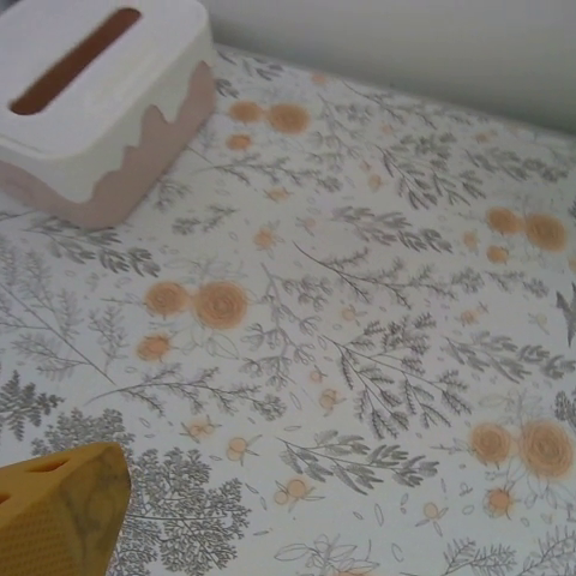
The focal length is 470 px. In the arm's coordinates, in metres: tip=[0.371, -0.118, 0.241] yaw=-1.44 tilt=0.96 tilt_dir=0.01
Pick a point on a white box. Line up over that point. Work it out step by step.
White box: pixel (77, 147)
Spot straight below the gripper: (303, 524)
Gap right in the image ~ -0.156 m
Gap up in the image ~ 0.211 m
Image right, in the arm's axes = (cos(yaw), sin(yaw)) = (cos(-1.44), sin(-1.44)) = (0.130, -0.991)
Image up, in the arm's axes = (-sin(yaw), cos(yaw)) = (0.991, 0.130)
Move = gap right * image right + gap up * image up = -0.156 * (0.130, -0.991) + 0.211 * (0.991, 0.130) = (0.189, 0.182) m
Goal = tip + move = (0.371, -0.118) + (0.189, 0.182) = (0.560, 0.064) m
Length of the move = sqrt(0.189**2 + 0.182**2) = 0.262 m
Lined up before the move (within 0.02 m)? 0.262 >= 0.02, so no
